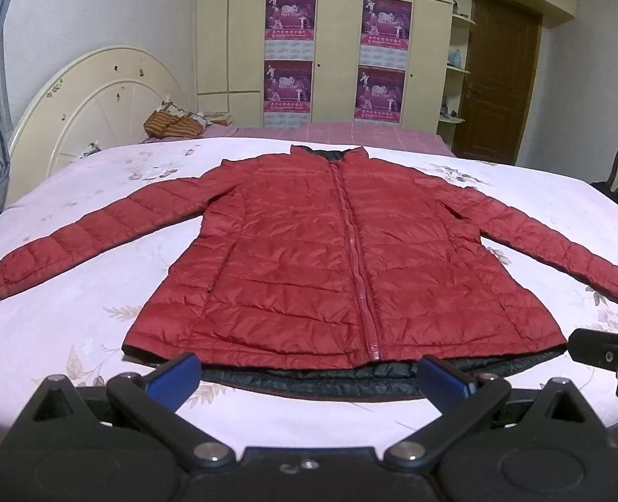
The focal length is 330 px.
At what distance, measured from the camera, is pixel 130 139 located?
61.07 inches

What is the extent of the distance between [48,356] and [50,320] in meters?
0.060

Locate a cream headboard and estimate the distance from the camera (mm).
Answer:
[95, 104], 1188 mm

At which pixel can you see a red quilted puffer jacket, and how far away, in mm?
[314,260], 396 mm

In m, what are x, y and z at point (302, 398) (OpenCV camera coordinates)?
(-0.006, 0.119, 0.254)

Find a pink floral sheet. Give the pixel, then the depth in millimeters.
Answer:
(73, 332), 298 millimeters

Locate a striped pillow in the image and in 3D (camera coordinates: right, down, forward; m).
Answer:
(176, 124), at (-0.784, -0.765, 1.790)

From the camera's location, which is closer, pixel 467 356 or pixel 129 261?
pixel 467 356

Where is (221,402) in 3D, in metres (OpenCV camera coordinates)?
(-0.072, 0.122, 0.247)

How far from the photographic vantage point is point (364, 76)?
232.5cm

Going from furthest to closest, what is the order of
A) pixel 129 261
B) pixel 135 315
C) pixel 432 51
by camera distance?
pixel 432 51 → pixel 129 261 → pixel 135 315

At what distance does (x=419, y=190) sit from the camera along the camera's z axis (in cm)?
60.6

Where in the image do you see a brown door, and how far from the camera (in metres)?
(497, 77), 2.498 metres

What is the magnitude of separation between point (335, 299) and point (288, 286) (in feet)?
0.179

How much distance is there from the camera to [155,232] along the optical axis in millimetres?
473

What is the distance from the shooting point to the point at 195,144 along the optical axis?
822 mm

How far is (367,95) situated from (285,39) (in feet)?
2.548

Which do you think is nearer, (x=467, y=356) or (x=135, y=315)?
(x=467, y=356)

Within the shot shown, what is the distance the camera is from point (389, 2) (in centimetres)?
194.5

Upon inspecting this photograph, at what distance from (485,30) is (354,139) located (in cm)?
196.1

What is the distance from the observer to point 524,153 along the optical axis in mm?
2886

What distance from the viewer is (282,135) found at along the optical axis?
195.2 centimetres
